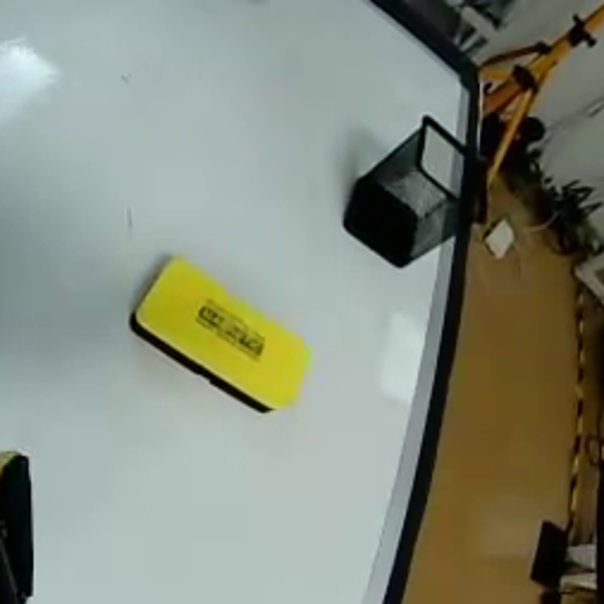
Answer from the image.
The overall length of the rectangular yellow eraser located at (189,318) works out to 10.9 centimetres.
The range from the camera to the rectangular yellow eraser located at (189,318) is 28.5 centimetres.
